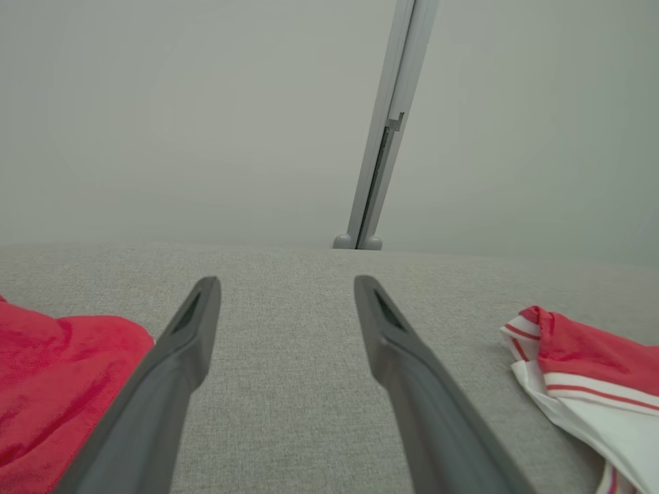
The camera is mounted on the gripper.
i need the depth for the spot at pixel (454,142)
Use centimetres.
72.3 cm
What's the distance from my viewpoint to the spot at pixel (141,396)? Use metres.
0.059 m
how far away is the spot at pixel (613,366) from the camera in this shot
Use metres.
0.235 m
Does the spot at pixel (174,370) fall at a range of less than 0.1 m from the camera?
Yes
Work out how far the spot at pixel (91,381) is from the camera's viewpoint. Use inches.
6.6 in
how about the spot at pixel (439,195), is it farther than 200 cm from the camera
No
